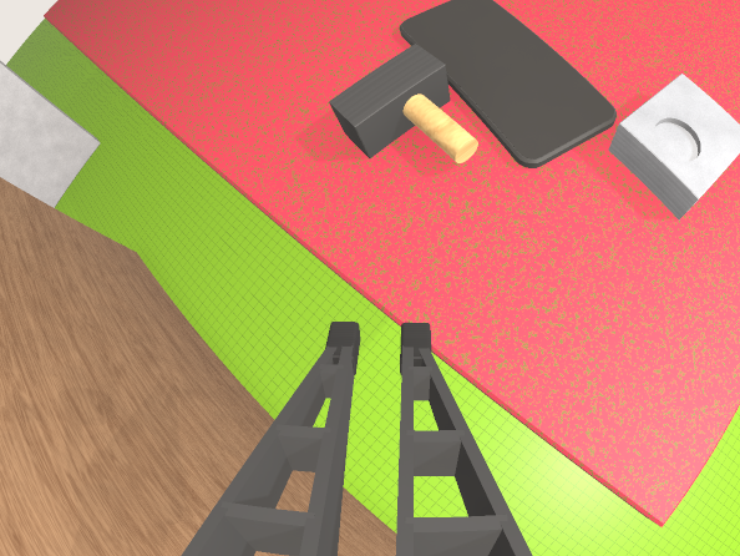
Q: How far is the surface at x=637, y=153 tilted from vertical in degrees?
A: 0
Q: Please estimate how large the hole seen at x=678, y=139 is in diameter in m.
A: 0.028
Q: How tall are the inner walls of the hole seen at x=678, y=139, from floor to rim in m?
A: 0.004
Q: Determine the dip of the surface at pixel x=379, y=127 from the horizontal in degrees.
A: 90
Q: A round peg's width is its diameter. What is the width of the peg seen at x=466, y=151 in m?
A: 0.016
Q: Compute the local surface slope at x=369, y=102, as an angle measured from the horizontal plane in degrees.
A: 0
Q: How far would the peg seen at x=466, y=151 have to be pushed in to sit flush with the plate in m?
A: 0.044
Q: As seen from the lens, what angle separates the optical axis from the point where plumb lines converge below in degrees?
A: 23
